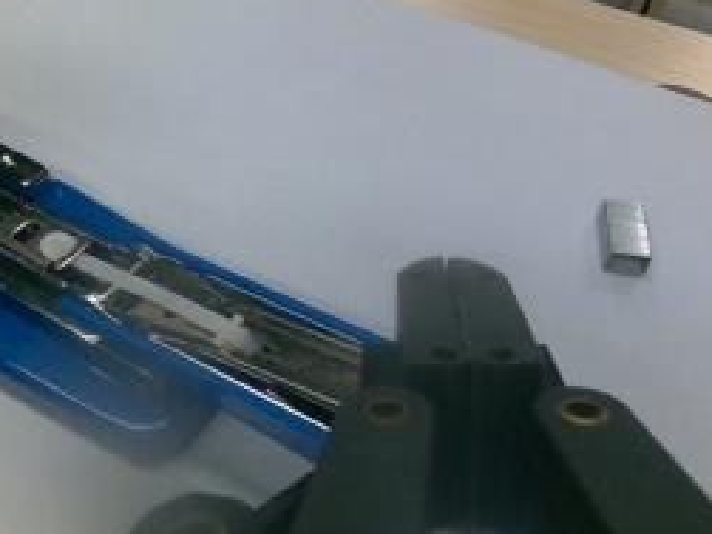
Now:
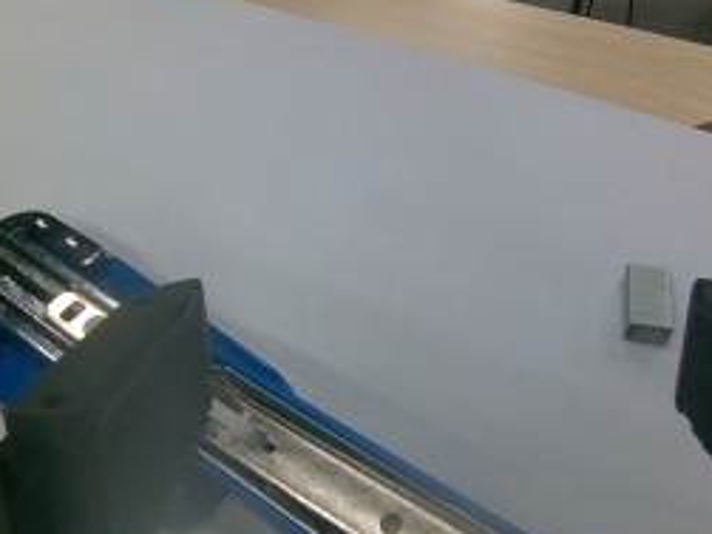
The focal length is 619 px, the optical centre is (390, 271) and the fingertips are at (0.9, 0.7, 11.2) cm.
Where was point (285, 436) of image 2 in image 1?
[283, 338]
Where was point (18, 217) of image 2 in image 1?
out of view
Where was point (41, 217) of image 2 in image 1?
out of view
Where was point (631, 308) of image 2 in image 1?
[611, 238]
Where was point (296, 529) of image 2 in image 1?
[302, 424]
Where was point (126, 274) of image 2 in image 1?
[76, 198]
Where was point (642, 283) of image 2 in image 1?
[618, 216]
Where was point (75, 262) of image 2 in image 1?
[11, 181]
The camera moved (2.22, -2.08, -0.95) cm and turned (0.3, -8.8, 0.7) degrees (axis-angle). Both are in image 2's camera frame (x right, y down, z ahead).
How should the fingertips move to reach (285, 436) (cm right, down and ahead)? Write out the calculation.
Same point in image 1: (283, 338)
Lens distortion: small
With the camera's turn undone = (283, 338) rotated by (-0.3, 8.8, -0.7) degrees = (380, 341)
Parallax in x = 380 − 285 = 95 px
Pixels from centre = 380 − 390 = -10 px
Depth = (focal length × move right − pixels from centre × move ahead) / parallax = (619 × 2.22 − (-10) × (-0.95)) / 95 = (1374.18 − 9.5) / 95 = 1364.68 / 95 = 14.4 cm
Right of the camera = (x − centre x) × depth / focal length = (285 − 390) × 14.4 / 619 = -2.4 cm
Down from the camera = (y − centre y) × depth / focal length = (436 − 271) × 14.4 / 619 = 3.8 cm
From the fingertips = (right, down, depth) − fingertips = (-2.4, 3.8, 14.4) − (0.9, 0.7, 11.2) = (-3.3, 3.1, 3.2) cm
If I closed now, would that point be between the fingertips? no
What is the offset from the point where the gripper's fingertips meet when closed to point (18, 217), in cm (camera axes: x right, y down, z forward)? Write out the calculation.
Same point in image 1: out of view, so can't triangulate
Estimated depth ≈ 21.5 cm
Right of the camera = (x − centre x) × depth / focal length = (18 − 390) × 21.5 / 619 = -12.9 cm
Down from the camera = (y − centre y) × depth / focal length = (217 − 271) × 21.5 / 619 = -1.9 cm
From the fingertips = (right, down, depth) − fingertips = (-12.9, -1.9, 21.5) − (0.9, 0.7, 11.2) = (-13.8, -2.6, 10.3) cm
If I closed now, would that point be between the fingertips? no
